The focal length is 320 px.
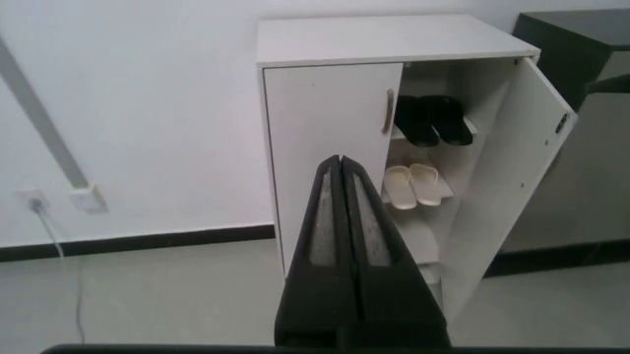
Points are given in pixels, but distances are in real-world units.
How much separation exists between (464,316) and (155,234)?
119.5 cm

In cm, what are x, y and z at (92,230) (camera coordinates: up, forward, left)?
(-18.8, 121.7, 84.5)

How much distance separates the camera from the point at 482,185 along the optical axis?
86.1 cm

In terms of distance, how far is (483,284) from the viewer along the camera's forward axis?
1.198 metres

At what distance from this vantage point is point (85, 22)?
78.0cm

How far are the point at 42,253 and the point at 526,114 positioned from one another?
167.4 centimetres

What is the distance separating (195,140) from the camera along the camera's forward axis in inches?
40.32

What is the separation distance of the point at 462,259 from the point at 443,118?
1.470 ft

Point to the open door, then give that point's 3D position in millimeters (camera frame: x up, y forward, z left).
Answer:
(517, 167), at (31, 724, -458)

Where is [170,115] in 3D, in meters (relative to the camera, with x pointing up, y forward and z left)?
(0.197, 0.962, 0.429)

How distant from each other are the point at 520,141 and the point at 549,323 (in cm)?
80.8

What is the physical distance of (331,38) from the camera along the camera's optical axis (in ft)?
2.250

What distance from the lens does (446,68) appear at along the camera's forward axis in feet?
3.219

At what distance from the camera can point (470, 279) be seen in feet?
3.195

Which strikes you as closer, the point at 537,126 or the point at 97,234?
the point at 537,126

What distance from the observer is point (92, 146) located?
98.9cm

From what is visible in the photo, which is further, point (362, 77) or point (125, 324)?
point (125, 324)

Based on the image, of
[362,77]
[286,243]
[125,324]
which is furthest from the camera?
[125,324]
